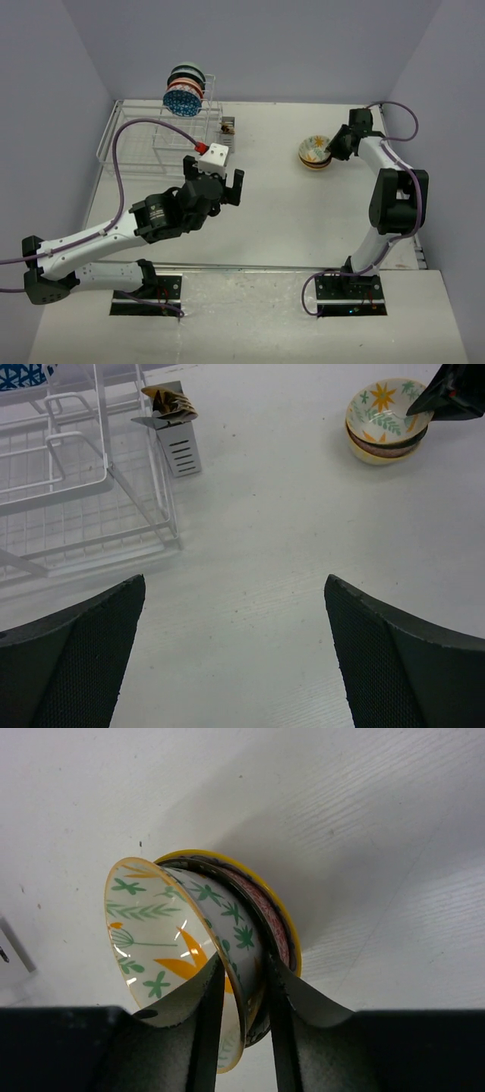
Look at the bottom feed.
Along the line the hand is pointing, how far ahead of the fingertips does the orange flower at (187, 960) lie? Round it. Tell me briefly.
About 0.03 m, forward only.
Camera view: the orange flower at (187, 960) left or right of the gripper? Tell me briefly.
Should be left.
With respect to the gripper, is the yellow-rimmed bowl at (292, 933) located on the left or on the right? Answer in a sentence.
Pretty sure it's right.
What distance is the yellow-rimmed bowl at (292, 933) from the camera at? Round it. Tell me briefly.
0.16 m or so.
